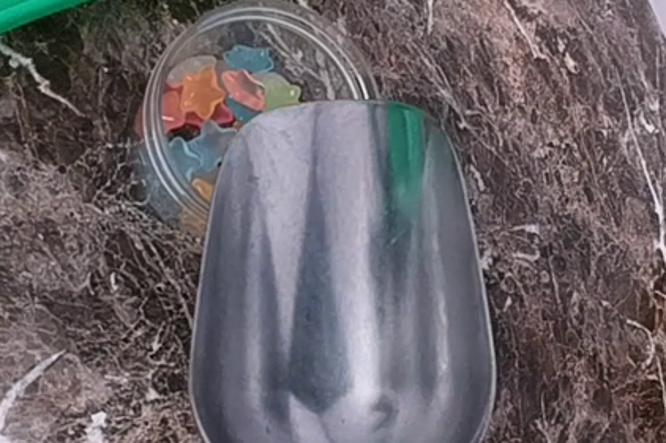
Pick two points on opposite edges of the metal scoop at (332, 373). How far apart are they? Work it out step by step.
Physical span ≈ 5.6 cm
Opposite edges: (191, 391), (493, 353)
Apparent span = sqrt((493 - 191)^2 + (391 - 353)^2) = 304 px
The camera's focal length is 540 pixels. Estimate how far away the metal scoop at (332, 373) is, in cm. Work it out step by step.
Distance from the camera = focal length * physical span / apparent span = 540 * 5.6 / 304 = 9.9 cm
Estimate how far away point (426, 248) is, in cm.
11.0
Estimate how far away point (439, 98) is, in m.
0.28
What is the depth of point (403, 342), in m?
0.10
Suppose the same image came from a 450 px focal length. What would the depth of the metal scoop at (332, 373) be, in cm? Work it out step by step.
Distance from the camera = focal length * physical span / apparent span = 450 * 5.6 / 304 = 8.3 cm
